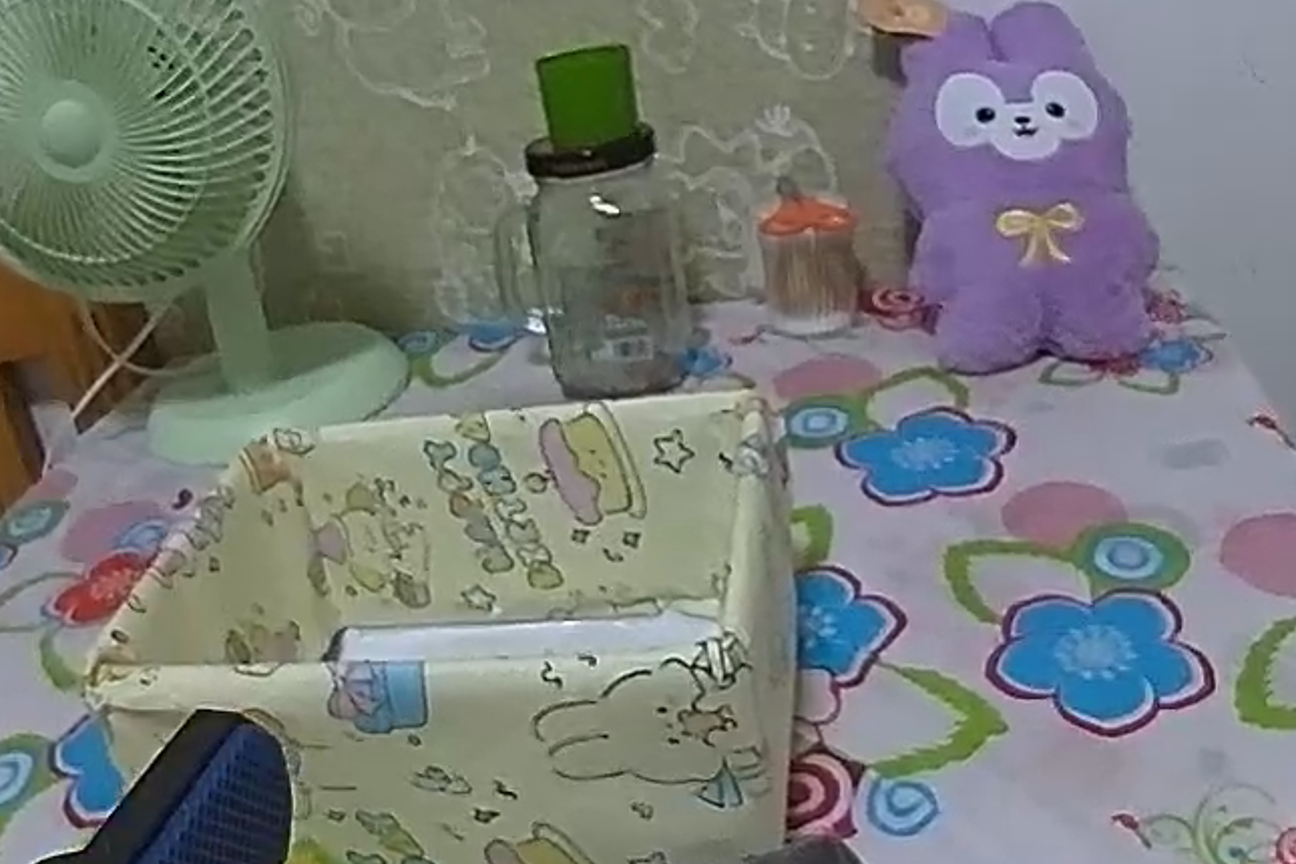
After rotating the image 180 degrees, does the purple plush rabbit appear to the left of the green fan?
yes
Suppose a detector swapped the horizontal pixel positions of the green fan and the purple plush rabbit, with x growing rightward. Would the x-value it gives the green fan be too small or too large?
too large
